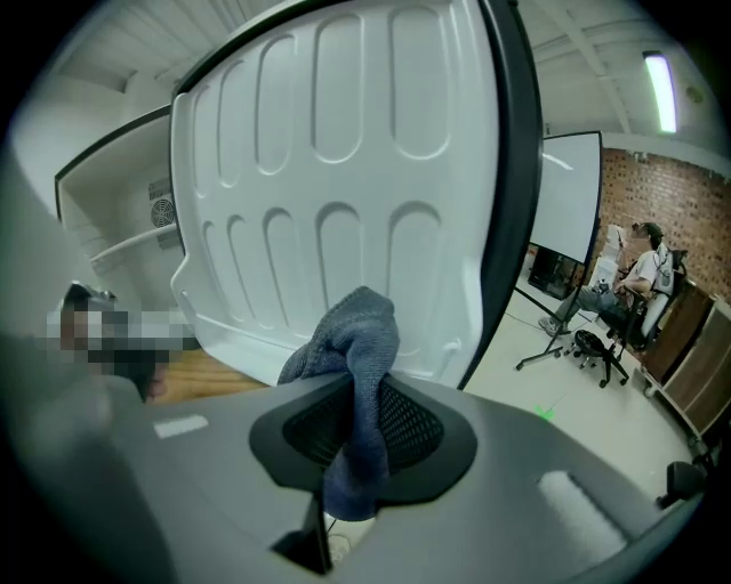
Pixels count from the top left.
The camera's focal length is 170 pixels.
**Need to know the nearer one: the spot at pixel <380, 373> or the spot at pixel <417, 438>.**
The nearer one is the spot at pixel <417, 438>.

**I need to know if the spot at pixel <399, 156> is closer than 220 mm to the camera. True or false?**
True.

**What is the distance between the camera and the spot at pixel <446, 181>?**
Maybe 92 mm.

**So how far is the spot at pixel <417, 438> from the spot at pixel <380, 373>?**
Roughly 40 mm in a straight line.

